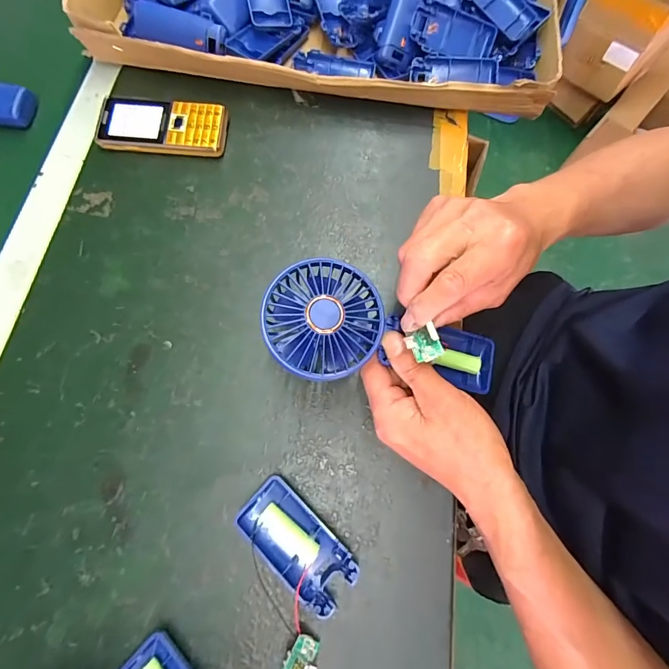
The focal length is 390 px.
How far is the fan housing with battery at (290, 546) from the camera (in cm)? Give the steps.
Endpoints: (243, 506), (336, 608)
Physical size ≈ 10.3 cm
Size in the image = √((336 - 243)² + (608 - 506)²) = 138 px
Distance from the camera = focal length · physical size / size in the image = 390 · 10.3 / 138 = 29.1 cm
